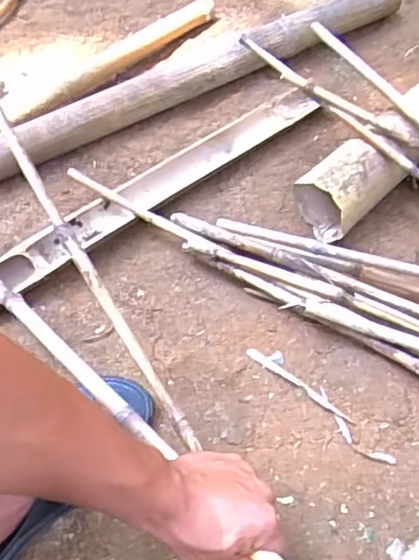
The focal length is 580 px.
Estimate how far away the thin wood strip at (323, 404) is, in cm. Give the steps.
Edges: (253, 348), (385, 464)
Real span ~ 19.2 cm
Apparent span = sqrt((385 - 253)**2 + (464 - 348)**2) = 176 px
Depth = focal length * real span / apparent span = 580 * 19.2 / 176 = 63.3 cm
